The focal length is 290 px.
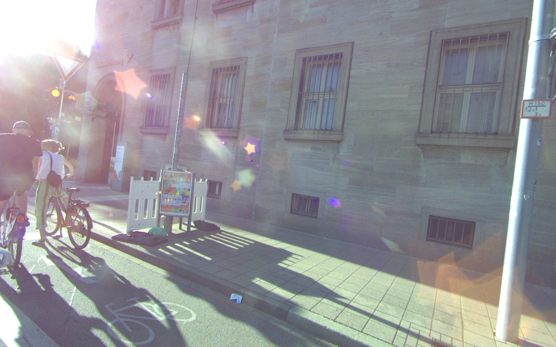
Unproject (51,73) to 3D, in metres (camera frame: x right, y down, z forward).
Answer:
(-27.83, -12.64, 34.89)

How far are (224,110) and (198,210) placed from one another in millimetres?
3809

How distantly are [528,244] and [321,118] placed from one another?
5124 mm

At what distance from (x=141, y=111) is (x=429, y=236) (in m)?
11.0

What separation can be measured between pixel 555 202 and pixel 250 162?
6.79 m

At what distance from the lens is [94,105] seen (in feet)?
44.7

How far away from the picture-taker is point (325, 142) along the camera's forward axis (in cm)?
726

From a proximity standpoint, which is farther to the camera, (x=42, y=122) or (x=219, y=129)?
(x=42, y=122)

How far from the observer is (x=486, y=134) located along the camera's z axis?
18.5ft

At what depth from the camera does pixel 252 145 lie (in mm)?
8545

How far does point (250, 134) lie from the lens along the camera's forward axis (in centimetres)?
860

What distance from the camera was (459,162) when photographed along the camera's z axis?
5.82 m

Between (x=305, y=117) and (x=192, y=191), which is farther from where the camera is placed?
(x=305, y=117)

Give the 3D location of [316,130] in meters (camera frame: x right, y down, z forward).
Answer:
(0.99, -1.29, 7.49)

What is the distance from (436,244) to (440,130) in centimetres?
239

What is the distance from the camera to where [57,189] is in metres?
4.72

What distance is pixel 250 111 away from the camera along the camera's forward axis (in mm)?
8683

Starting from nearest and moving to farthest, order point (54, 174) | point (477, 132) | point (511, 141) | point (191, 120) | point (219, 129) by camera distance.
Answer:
point (54, 174) → point (511, 141) → point (477, 132) → point (219, 129) → point (191, 120)

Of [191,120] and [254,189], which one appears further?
[191,120]

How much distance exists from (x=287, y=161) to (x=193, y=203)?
3.02 m

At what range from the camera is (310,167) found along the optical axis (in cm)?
752

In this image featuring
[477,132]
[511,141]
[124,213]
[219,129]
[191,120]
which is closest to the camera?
[511,141]

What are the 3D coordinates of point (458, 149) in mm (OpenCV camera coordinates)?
(3643, -631, 5799)
